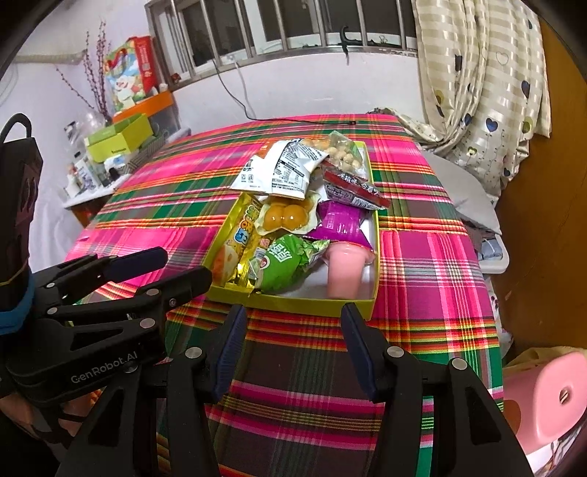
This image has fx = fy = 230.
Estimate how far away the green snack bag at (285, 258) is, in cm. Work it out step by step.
True size ≈ 3.3 cm
Opposite edges: (270, 245), (303, 274)
Apparent size = √((303 − 270)² + (274 − 245)²) = 44 px
Depth = focal length × true size / apparent size = 230 × 3.3 / 44 = 17.2 cm
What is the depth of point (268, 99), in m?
0.73
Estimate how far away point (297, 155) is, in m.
0.23
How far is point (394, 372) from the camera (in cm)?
6.4
